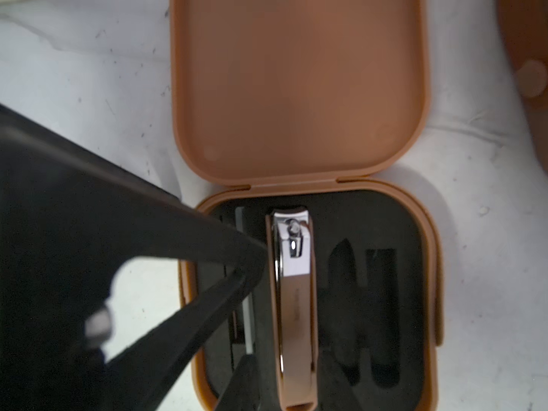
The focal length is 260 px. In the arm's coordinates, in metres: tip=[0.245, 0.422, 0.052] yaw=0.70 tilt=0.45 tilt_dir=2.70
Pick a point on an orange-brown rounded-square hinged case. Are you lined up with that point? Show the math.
Orange-brown rounded-square hinged case: at (432, 299)
Where the gripper would land: (291, 352)
Gap right in the picture ≈ 0.056 m
Gap up in the picture ≈ 0.022 m
Picture right, in the arm's axes = (cos(yaw), sin(yaw)) = (cos(0.70), sin(0.70)) = (0.765, 0.644)
Picture up, in the arm's axes = (-sin(yaw), cos(yaw)) = (-0.644, 0.765)
Move = gap right × picture right + gap up × picture up = 0.056 × (0.765, 0.644) + 0.022 × (-0.644, 0.765) = (0.029, 0.053) m
Target = tip + move = (0.245, 0.422) + (0.029, 0.053) = (0.274, 0.475) m
Length of the move = √(0.029² + 0.053²) = 0.060 m
Lined up (within 0.02 m)? 0.060 ≥ 0.02, so no
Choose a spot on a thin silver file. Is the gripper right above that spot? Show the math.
Thin silver file: at (249, 314)
Where the gripper would land: (291, 352)
Gap right in the picture ≈ -0.019 m
Gap up in the picture ≈ 0.012 m
Picture right, in the arm's axes = (cos(yaw), sin(yaw)) = (cos(0.70), sin(0.70)) = (0.765, 0.644)
Picture up, in the arm's axes = (-sin(yaw), cos(yaw)) = (-0.644, 0.765)
Move = gap right × picture right + gap up × picture up = -0.019 × (0.765, 0.644) + 0.012 × (-0.644, 0.765) = (-0.022, -0.003) m
Target = tip + move = (0.245, 0.422) + (-0.022, -0.003) = (0.223, 0.419) m
Length of the move = √((-0.022)² + (-0.003)²) = 0.022 m
Lined up (within 0.02 m)? 0.022 ≥ 0.02, so no
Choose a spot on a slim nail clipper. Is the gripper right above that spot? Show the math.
Slim nail clipper: at (294, 299)
Where the gripper would land: (291, 352)
Gap right in the picture ≈ 0.002 m
Gap up in the picture ≈ 0.021 m
Picture right, in the arm's axes = (cos(yaw), sin(yaw)) = (cos(0.70), sin(0.70)) = (0.765, 0.644)
Picture up, in the arm's axes = (-sin(yaw), cos(yaw)) = (-0.644, 0.765)
Move = gap right × picture right + gap up × picture up = 0.002 × (0.765, 0.644) + 0.021 × (-0.644, 0.765) = (-0.012, 0.017) m
Target = tip + move = (0.245, 0.422) + (-0.012, 0.017) = (0.233, 0.439) m
Length of the move = √((-0.012)² + 0.017²) = 0.021 m
Lined up (within 0.02 m)? 0.021 ≥ 0.02, so no
